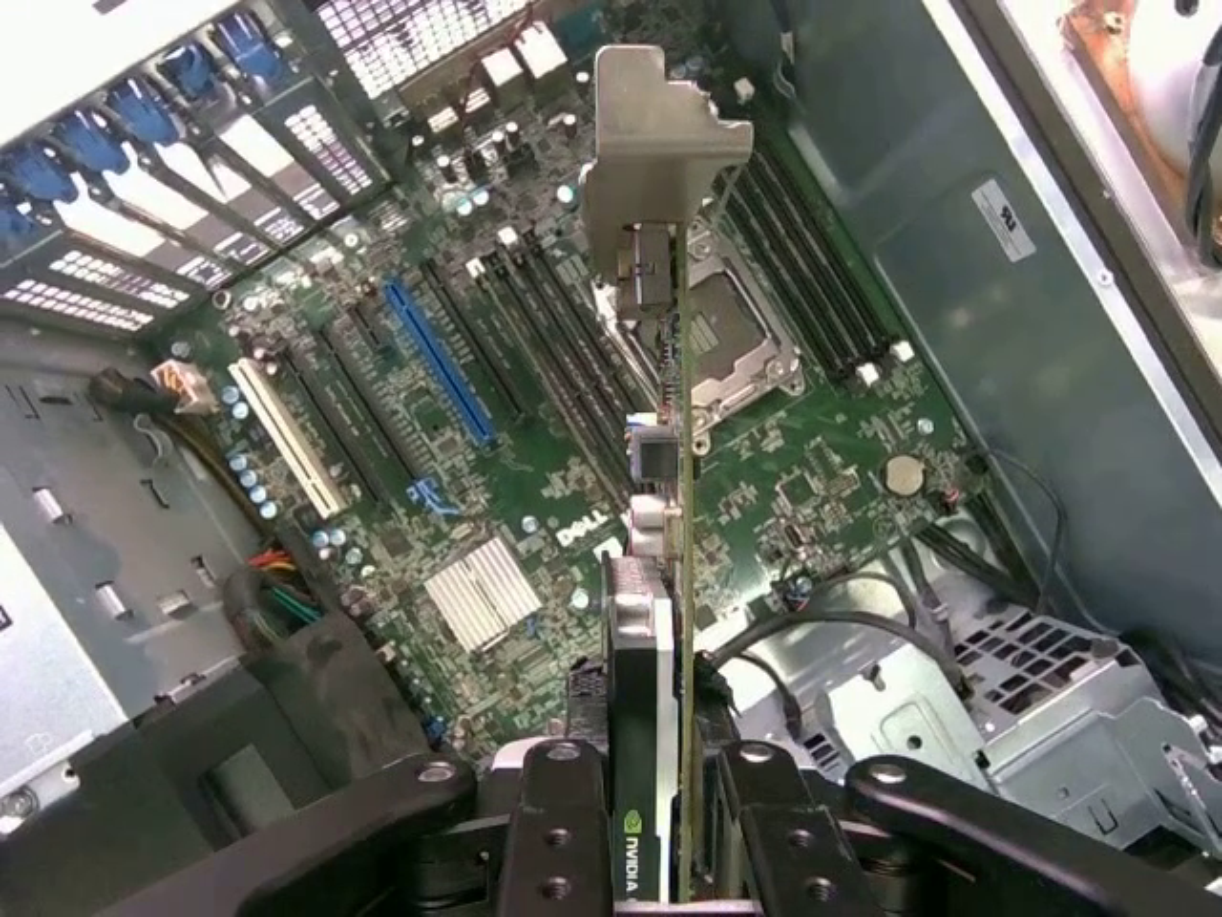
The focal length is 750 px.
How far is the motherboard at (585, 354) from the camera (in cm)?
36.6
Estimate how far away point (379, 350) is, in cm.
36.7
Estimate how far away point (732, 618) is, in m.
0.378
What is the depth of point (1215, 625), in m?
0.280
